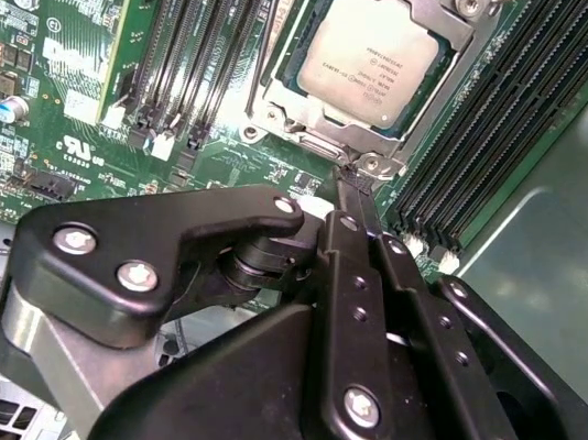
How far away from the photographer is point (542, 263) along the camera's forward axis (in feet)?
0.547

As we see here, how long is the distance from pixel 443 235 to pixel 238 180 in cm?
9.8

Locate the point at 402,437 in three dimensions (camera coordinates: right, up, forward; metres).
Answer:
(0.018, -0.035, 0.070)

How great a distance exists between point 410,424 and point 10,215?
0.210 metres

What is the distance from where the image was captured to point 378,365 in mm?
72

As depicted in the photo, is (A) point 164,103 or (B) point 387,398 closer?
(B) point 387,398

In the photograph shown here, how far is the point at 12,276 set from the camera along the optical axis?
7.1cm

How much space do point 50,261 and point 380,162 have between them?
141 mm

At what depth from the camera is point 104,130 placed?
0.186 meters

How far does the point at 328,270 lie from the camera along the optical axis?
9.4cm

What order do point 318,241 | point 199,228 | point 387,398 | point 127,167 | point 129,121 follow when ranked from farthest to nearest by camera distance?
1. point 127,167
2. point 129,121
3. point 318,241
4. point 199,228
5. point 387,398

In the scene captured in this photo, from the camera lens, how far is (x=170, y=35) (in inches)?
6.33

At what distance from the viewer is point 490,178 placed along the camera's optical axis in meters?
0.189

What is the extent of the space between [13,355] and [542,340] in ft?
0.523

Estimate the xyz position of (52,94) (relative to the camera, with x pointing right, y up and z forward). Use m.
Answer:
(-0.097, 0.051, 0.178)

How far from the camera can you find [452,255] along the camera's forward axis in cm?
19.6

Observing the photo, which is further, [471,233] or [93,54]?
[471,233]
